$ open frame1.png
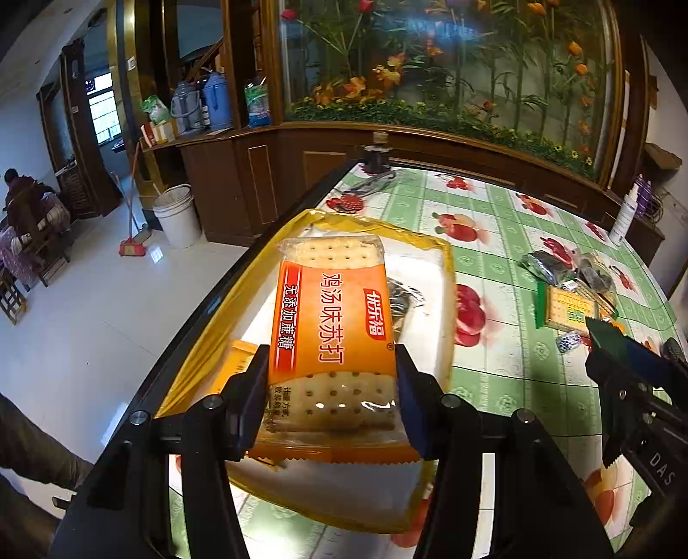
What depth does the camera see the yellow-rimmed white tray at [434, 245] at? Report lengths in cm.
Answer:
29.4
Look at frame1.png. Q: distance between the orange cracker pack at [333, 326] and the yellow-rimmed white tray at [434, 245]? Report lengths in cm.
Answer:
22.6
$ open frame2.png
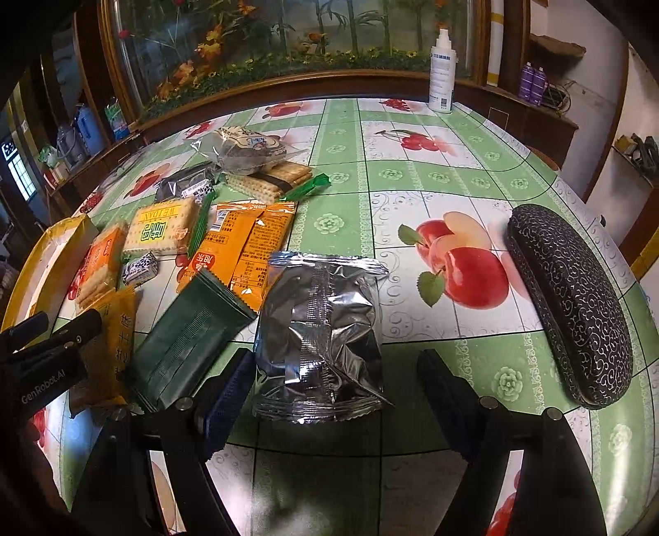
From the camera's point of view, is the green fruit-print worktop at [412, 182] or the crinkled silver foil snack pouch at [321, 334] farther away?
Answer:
green fruit-print worktop
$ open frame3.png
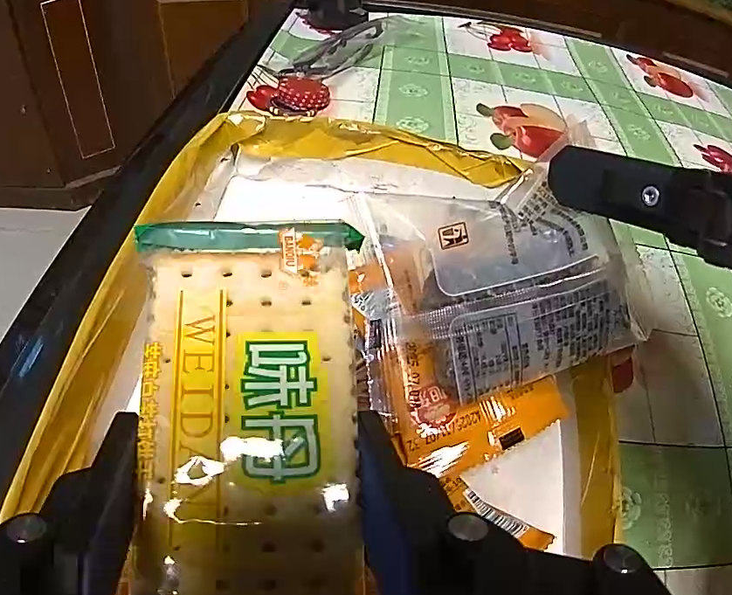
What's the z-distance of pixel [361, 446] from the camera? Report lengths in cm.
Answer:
10.7
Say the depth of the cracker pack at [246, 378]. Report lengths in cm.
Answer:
11.1
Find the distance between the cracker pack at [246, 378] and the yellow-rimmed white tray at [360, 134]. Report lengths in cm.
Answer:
19.9
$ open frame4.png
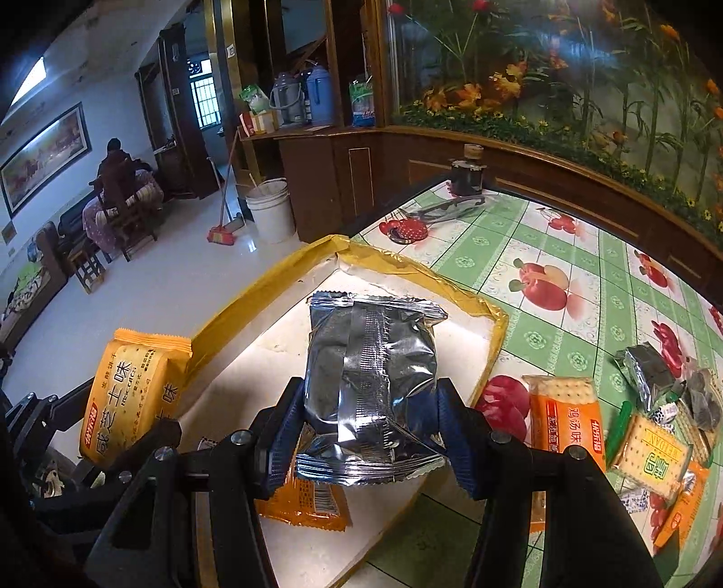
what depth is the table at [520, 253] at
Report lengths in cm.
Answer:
31.3
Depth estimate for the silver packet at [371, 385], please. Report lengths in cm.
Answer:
10.7
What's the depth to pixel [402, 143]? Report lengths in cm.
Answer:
110.0
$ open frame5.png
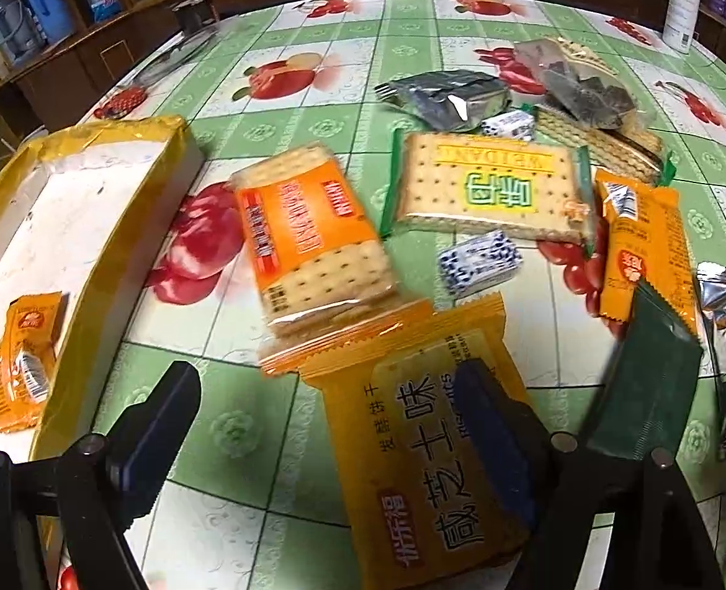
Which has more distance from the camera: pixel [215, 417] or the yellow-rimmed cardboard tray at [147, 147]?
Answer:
yellow-rimmed cardboard tray at [147, 147]
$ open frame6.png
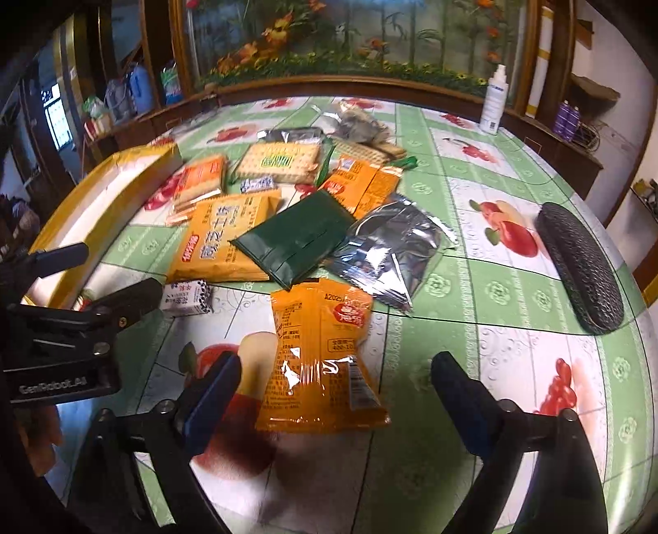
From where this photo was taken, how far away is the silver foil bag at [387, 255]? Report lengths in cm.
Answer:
15.0
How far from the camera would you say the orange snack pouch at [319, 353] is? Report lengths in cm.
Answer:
11.8
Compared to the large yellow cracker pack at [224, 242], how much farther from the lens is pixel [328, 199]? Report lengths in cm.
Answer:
2.8
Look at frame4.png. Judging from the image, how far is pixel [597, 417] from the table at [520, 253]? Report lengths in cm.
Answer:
23.0
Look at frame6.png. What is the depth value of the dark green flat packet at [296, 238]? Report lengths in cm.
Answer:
16.6
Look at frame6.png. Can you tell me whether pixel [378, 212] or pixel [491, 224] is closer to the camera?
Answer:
pixel [378, 212]
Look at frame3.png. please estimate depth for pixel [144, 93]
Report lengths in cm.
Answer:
127.7
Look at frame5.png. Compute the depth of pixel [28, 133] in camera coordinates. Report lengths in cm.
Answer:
124.7
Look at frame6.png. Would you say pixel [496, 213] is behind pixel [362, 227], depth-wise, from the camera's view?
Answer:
yep
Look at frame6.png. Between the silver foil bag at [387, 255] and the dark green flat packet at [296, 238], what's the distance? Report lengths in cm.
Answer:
6.0
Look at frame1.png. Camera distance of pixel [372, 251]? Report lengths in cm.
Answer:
13.8
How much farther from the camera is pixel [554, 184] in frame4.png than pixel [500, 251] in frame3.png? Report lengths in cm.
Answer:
65.3
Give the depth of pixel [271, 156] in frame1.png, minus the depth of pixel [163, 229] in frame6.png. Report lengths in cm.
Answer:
108.1
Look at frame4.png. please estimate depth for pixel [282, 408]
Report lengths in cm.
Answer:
9.2
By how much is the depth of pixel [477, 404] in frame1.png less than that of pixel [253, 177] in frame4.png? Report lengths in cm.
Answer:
156.8
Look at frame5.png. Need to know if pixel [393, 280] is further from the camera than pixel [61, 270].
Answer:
nope
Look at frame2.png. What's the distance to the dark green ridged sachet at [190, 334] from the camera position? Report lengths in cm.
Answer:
12.5
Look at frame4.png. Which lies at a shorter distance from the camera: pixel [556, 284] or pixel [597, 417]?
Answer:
pixel [597, 417]
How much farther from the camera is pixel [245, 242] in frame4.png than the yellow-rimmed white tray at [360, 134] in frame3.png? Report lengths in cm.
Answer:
157.5
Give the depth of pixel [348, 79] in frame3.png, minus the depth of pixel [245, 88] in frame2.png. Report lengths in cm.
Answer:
-41.0
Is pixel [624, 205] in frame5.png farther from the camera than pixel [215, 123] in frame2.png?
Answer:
nope
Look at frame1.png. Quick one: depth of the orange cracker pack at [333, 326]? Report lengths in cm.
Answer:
11.3
